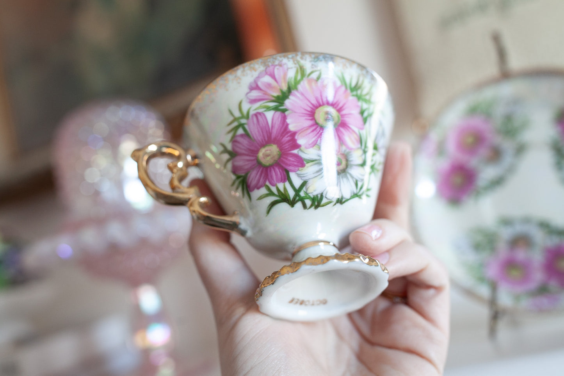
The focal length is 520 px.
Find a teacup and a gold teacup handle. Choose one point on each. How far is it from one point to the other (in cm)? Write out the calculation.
Teacup: pixel (290, 174), depth: about 17.7 cm
Gold teacup handle: pixel (177, 186), depth: about 19.6 cm
Difference in the image plane: about 4.2 cm
Depth difference = 19.6 - 17.7 = 1.9 cm
Total distance = sqrt(difference in the image plane^2 + depth difference^2) = sqrt(4.2^2 + 1.9^2) = 4.6 cm
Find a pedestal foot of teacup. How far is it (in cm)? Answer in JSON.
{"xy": [321, 286], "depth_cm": 20.1}
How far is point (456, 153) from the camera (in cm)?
29.6
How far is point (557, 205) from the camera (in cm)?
27.7
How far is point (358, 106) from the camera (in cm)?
18.6
